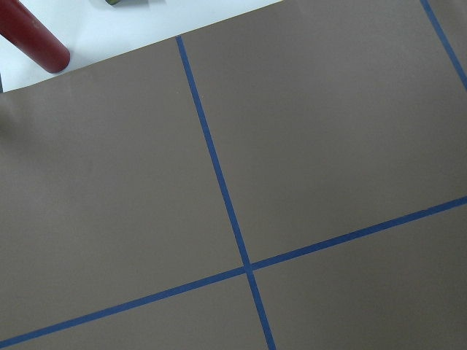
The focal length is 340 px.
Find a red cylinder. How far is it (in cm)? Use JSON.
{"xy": [20, 27], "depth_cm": 57.9}
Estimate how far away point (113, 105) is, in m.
0.562
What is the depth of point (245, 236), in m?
0.500
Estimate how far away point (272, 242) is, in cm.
49.5
